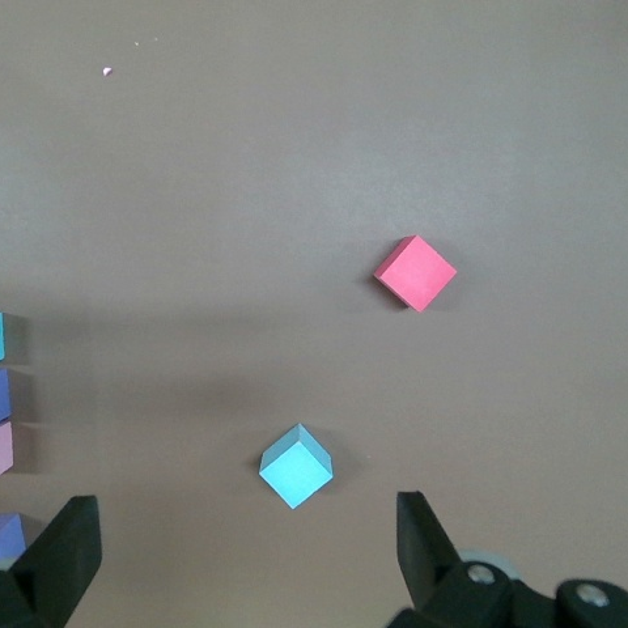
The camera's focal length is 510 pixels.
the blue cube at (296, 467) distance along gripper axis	39.2cm
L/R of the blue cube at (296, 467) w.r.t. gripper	right
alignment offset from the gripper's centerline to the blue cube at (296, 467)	right by 3.0cm; down by 15.8cm
